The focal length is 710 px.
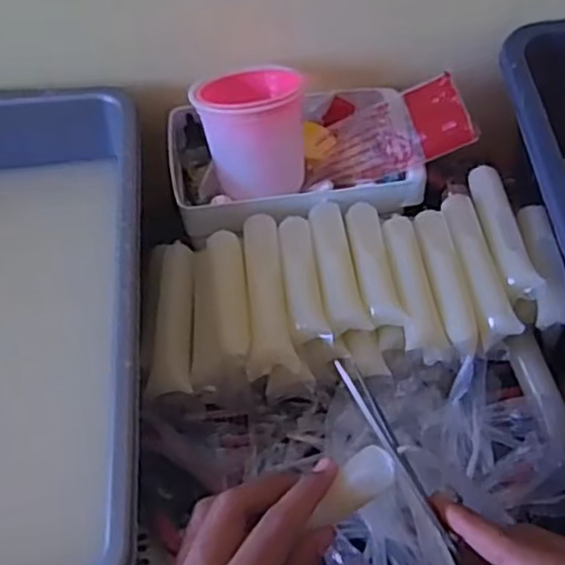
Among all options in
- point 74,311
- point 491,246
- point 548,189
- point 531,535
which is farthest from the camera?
point 74,311

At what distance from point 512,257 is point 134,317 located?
0.269 m

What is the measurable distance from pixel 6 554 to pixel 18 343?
0.149 meters

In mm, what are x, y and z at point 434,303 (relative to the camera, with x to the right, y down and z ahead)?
(107, 15, 490)

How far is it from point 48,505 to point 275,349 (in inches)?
8.19

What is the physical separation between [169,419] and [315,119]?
0.910 feet

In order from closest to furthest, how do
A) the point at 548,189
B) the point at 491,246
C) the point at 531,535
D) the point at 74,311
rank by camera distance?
the point at 531,535
the point at 548,189
the point at 491,246
the point at 74,311

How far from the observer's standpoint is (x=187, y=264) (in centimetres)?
54.5

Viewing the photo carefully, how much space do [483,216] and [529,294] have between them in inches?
2.92

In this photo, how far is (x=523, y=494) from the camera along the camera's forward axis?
0.473m

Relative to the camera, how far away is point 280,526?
1.144 feet

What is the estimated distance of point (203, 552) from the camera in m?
0.350

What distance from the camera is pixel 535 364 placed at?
1.682ft

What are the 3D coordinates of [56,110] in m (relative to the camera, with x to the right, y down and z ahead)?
(-0.171, -0.131, 0.566)

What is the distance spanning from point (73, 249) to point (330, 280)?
216 millimetres

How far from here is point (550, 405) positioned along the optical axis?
1.642ft

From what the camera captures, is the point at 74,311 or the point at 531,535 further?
the point at 74,311

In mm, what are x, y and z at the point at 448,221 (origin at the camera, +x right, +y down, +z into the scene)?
(126, -46, 529)

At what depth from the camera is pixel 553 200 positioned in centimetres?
45.9

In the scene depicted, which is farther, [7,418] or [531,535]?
[7,418]

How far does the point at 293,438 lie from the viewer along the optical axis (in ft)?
1.681

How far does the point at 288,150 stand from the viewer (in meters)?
0.554
